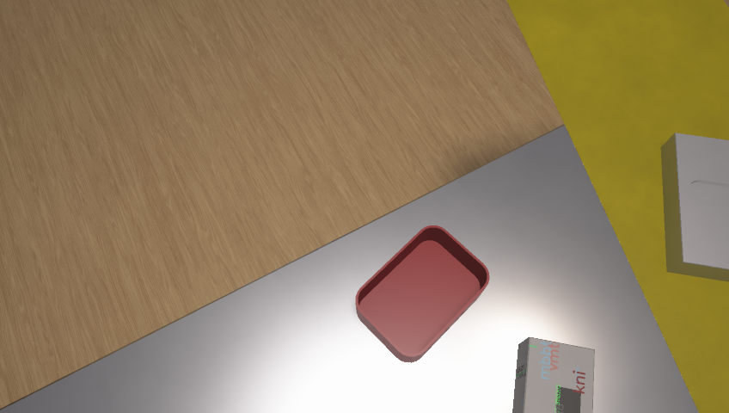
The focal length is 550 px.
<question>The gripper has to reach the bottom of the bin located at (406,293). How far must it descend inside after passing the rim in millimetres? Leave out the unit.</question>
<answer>31</answer>
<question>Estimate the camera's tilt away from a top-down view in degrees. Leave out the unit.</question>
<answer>24</answer>
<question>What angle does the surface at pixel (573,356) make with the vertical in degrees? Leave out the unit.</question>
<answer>90</answer>
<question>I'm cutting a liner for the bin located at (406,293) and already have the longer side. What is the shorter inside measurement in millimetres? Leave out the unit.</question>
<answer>66</answer>
